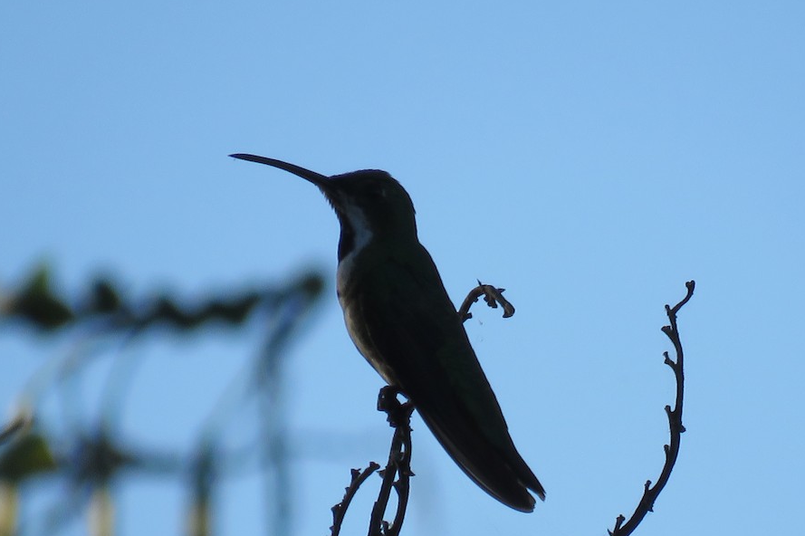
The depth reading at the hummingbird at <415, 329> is 43.1 centimetres.
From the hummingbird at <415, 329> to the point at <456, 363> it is 1.5 centimetres.
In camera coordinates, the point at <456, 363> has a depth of 42.4 centimetres.
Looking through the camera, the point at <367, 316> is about 43.7 centimetres away.
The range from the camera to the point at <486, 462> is 40.0 centimetres.
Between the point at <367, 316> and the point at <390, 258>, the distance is 2.2 centimetres.
